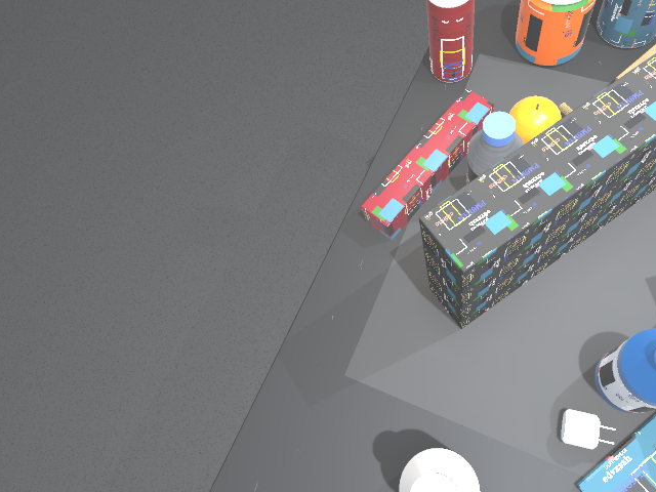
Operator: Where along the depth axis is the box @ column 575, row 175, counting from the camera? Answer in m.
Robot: About 0.40 m.
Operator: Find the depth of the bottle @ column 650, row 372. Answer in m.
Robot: Around 0.41 m.
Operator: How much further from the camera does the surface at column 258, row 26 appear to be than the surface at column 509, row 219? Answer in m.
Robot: Roughly 1.66 m.
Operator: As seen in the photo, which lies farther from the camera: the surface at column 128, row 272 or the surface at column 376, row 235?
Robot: The surface at column 128, row 272, I'd say.
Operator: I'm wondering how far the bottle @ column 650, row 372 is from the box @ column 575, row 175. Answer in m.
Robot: Roughly 0.17 m in a straight line.
